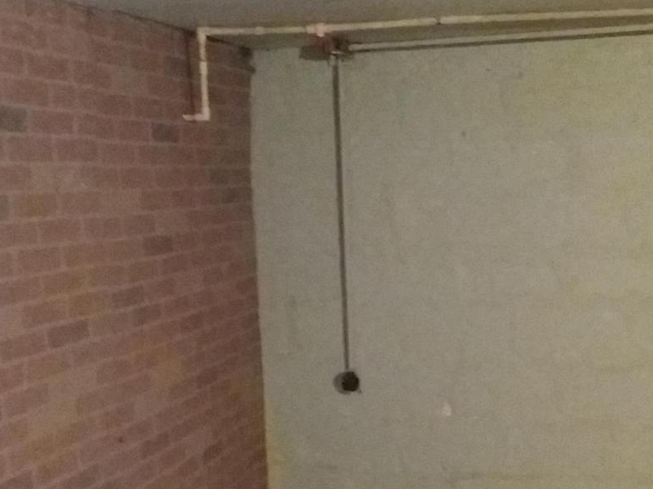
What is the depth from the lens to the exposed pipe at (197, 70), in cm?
322.8
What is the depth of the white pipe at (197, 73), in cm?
322.8
